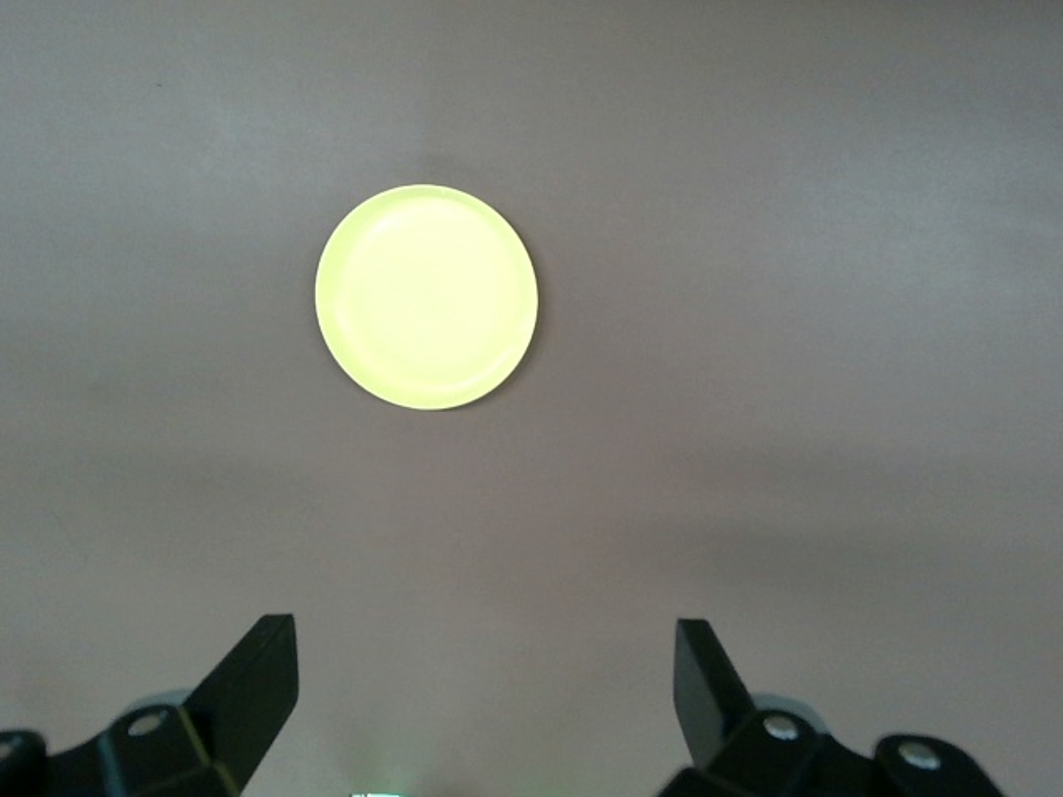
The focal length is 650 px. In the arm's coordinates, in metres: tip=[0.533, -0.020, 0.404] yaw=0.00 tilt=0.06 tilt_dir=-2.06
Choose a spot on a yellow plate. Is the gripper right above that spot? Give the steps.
Yellow plate: pixel (426, 294)
Where the gripper would land: (532, 390)
Offset right in the image ≈ -0.089 m
Offset up in the image ≈ 0.083 m
Image right, in the arm's axes = (cos(yaw), sin(yaw)) = (cos(0.00), sin(0.00)) = (1.000, 0.000)
Image up, in the arm's axes = (-sin(yaw), cos(yaw)) = (0.000, 1.000)
Move = offset right · image right + offset up · image up = -0.089 · (1.000, 0.000) + 0.083 · (0.000, 1.000) = (-0.089, 0.083) m
Goal = tip + move = (0.533, -0.020) + (-0.089, 0.083) = (0.444, 0.063) m
Length of the move = √((-0.089)² + 0.083²) = 0.122 m
Lined up (within 0.02 m)? 0.122 ≥ 0.02, so no
